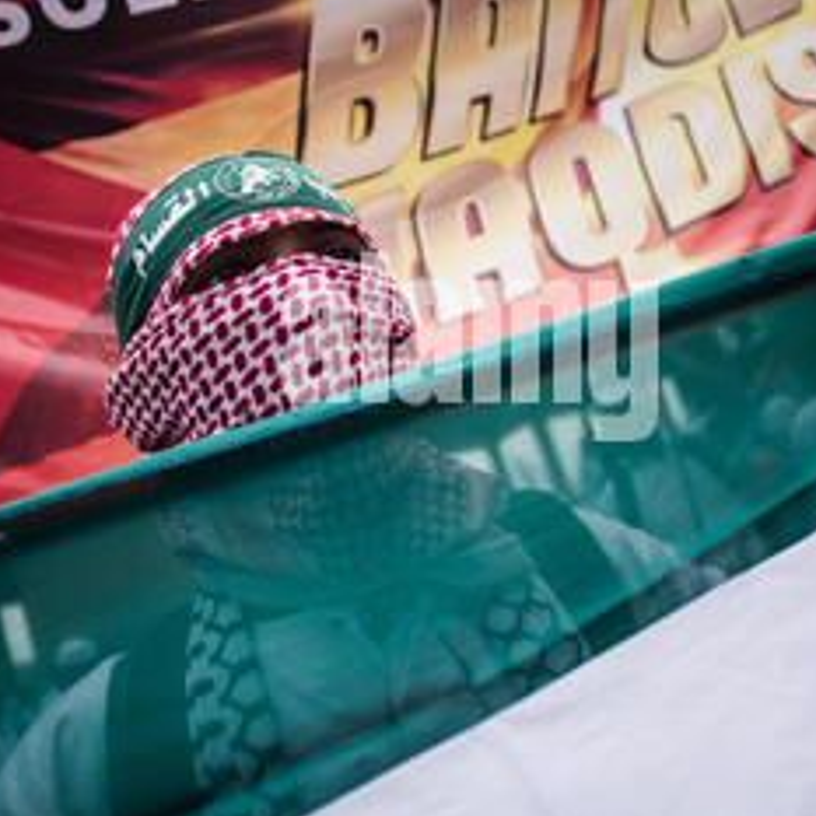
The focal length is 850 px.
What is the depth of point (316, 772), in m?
0.479
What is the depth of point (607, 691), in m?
0.525
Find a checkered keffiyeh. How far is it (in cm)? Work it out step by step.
Pixel: (257, 337)
Edges: (106, 397), (393, 285)
Size in pixels = sqrt((393 - 106)^2 + (397 - 285)^2) = 308 px
Actual size ≈ 23.4 cm
Depth = focal length * actual size / size in pixels = 850 * 23.4 / 308 = 64.6 cm
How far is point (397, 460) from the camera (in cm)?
55.3
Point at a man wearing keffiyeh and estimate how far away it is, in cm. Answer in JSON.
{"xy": [288, 551], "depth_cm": 52.6}
